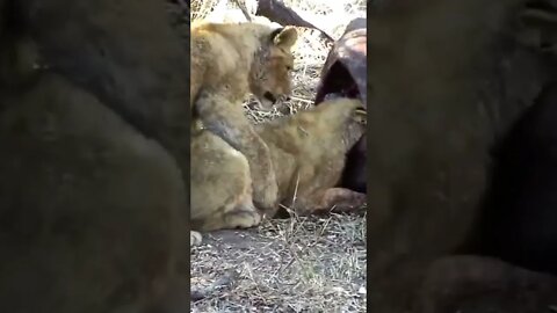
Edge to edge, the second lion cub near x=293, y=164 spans 0.3 metres.
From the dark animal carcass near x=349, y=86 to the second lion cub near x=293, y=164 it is 0.4 metres.
